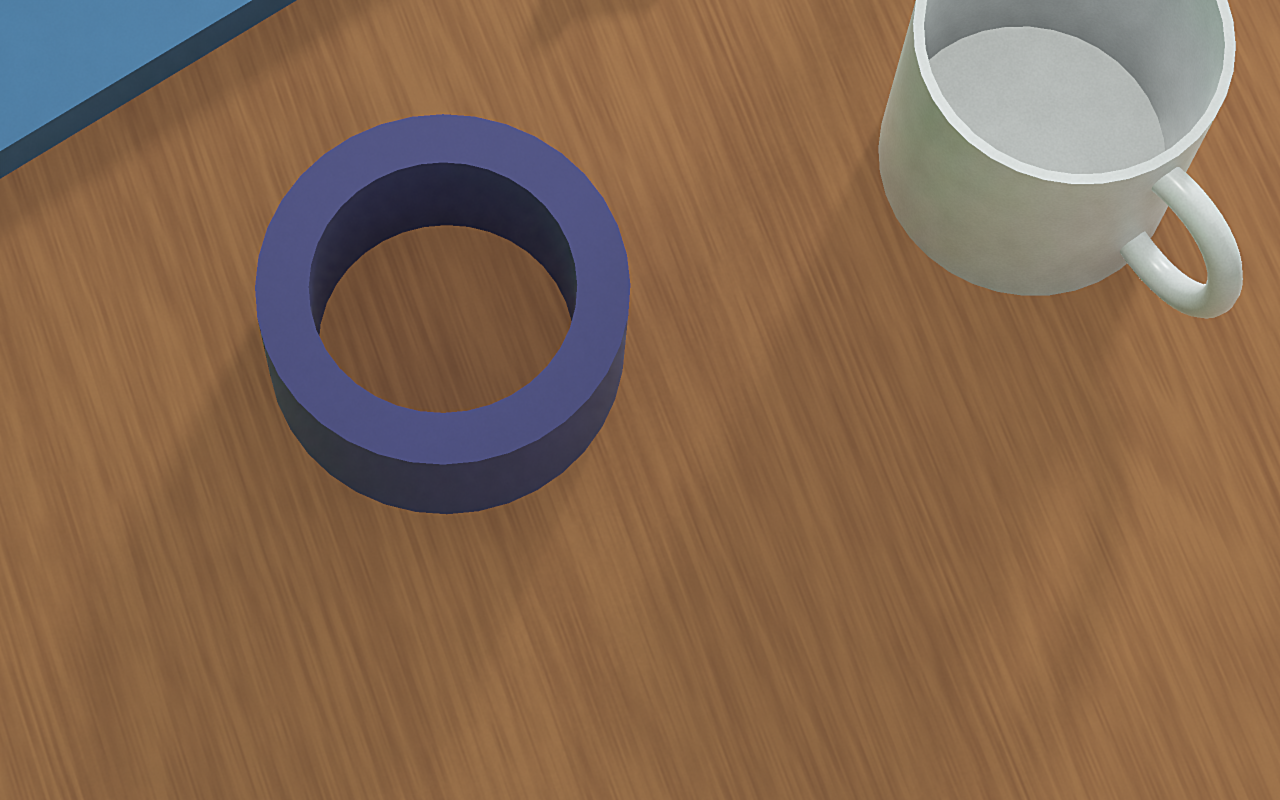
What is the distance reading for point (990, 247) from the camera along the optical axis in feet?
2.973

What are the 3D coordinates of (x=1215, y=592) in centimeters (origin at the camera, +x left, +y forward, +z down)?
(-16.9, 90.7, 5.6)

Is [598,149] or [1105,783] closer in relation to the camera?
[1105,783]

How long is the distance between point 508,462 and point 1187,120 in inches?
8.96

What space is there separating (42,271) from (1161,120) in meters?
0.342

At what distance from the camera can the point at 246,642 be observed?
890 millimetres

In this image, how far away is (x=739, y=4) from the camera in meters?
0.962

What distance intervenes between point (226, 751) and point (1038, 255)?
275 millimetres

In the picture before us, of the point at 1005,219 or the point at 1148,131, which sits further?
the point at 1148,131

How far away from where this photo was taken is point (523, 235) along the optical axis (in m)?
0.922

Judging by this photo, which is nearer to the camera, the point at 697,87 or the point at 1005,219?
the point at 1005,219

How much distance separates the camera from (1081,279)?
3.043 feet

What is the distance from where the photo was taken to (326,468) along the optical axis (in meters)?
0.905

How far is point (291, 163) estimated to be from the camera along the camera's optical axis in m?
0.939

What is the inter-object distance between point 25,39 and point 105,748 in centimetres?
21.6

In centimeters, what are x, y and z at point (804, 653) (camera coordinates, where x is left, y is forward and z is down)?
(-4.8, 89.6, 7.3)

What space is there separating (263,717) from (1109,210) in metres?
0.280

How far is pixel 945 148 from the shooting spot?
34.31 inches

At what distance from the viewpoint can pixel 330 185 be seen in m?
0.885

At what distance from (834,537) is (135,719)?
8.22 inches

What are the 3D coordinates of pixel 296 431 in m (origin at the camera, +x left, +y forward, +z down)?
(0.100, 0.903, 0.009)
